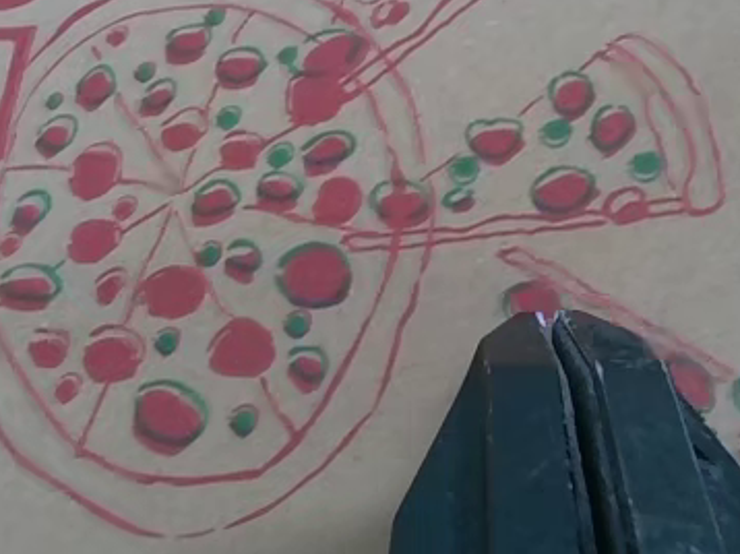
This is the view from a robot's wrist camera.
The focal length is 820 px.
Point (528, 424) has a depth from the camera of 6.8 cm.
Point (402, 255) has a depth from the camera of 11.4 cm.
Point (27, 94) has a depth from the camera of 15.2 cm.
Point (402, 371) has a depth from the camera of 10.7 cm.
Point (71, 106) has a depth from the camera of 14.7 cm.
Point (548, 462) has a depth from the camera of 6.4 cm.
